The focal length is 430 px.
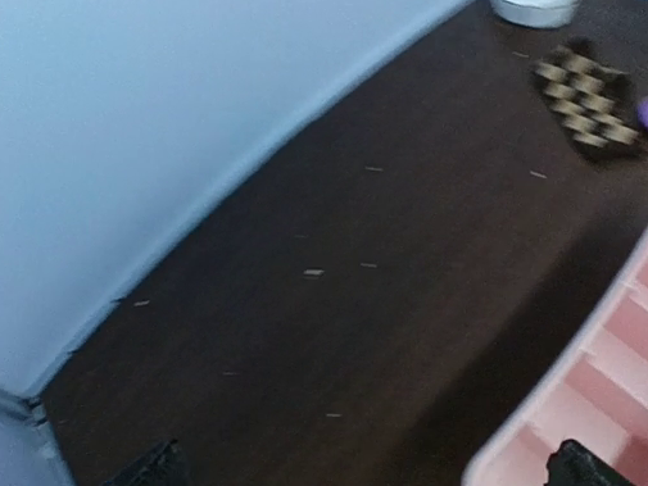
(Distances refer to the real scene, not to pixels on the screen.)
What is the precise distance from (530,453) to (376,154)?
1.149ft

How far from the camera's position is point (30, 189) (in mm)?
388

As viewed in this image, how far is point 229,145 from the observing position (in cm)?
53.3

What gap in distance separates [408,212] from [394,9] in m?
0.357

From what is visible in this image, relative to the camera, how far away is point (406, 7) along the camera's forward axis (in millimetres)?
593

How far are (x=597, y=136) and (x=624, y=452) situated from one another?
0.331 metres

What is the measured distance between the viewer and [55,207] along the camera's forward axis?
1.371 ft

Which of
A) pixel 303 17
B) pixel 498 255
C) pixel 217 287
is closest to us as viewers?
pixel 498 255

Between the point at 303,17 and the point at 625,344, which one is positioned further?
the point at 303,17

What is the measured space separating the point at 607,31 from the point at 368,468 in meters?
0.667

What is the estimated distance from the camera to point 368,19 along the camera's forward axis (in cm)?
56.6

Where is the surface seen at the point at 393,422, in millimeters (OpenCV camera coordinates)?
(54, 144, 324)

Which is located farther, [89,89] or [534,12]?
[534,12]

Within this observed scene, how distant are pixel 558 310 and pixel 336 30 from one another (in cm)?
44.9

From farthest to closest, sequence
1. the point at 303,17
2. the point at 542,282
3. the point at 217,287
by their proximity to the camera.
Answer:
1. the point at 303,17
2. the point at 217,287
3. the point at 542,282

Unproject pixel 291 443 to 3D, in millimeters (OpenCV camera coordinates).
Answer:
(-29, 168, 338)

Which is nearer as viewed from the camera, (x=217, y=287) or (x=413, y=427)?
(x=413, y=427)

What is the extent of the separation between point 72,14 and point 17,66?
7.1cm

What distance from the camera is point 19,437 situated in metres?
0.434

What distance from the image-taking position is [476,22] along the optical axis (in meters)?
0.588

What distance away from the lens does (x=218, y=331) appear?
16.61 inches

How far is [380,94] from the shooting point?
54.6 centimetres

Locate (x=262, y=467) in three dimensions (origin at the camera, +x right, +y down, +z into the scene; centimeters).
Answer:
(-5.6, 19.0, 33.3)
